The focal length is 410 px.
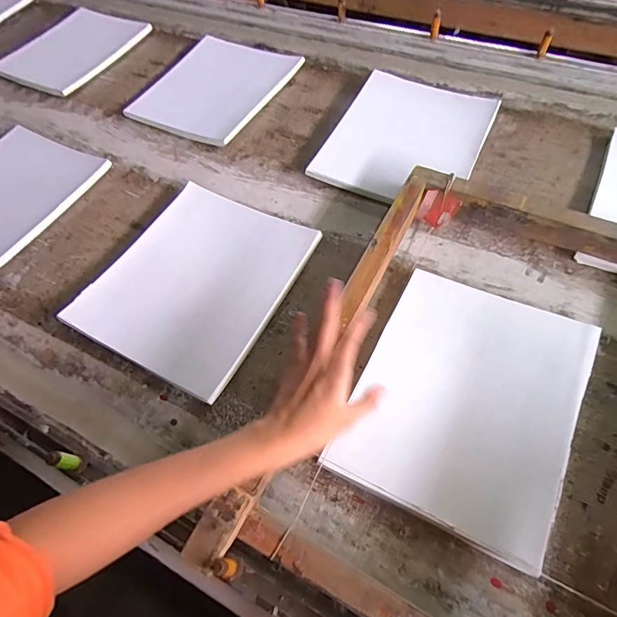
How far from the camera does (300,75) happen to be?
2.620ft

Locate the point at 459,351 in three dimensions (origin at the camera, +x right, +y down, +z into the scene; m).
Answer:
(0.177, 0.050, 0.483)

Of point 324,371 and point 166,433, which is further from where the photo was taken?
point 166,433

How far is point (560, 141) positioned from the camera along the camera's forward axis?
65.3 centimetres

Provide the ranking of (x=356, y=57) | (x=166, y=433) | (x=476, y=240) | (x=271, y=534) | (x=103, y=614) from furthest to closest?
(x=103, y=614)
(x=356, y=57)
(x=476, y=240)
(x=166, y=433)
(x=271, y=534)

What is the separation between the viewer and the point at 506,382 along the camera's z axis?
1.493ft

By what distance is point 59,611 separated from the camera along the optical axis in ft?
3.948

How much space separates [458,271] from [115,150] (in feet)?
1.996

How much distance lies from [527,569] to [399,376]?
0.209 m

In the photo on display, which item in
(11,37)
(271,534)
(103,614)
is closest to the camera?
(271,534)

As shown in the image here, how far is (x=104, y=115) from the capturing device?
771 mm

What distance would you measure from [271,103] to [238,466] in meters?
0.662

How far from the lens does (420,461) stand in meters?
0.427

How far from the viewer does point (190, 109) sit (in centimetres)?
75.6

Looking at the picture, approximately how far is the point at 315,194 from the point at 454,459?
421 millimetres

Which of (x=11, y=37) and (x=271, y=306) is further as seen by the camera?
(x=11, y=37)

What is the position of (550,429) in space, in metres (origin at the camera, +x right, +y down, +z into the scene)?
(0.247, 0.124, 0.422)

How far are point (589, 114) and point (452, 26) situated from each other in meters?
0.584

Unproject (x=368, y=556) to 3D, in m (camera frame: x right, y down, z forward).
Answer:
(0.057, 0.236, 0.392)

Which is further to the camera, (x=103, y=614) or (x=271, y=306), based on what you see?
(x=103, y=614)

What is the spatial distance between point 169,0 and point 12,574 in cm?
114.2

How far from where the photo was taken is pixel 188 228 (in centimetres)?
58.6

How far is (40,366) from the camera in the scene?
518mm
